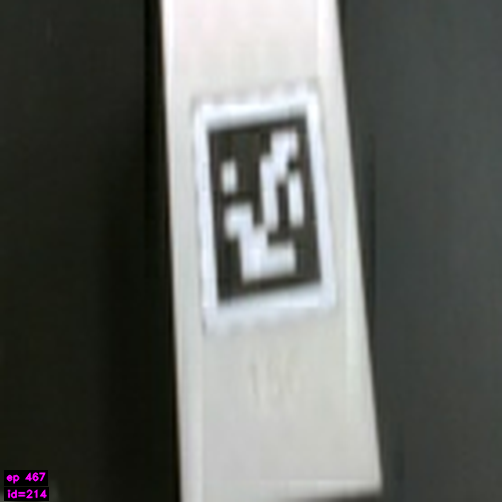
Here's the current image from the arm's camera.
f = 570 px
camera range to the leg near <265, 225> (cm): 10.9
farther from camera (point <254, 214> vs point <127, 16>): point <127, 16>
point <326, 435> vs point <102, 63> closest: point <326, 435>
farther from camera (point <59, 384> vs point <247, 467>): point <59, 384>
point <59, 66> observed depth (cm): 14.9
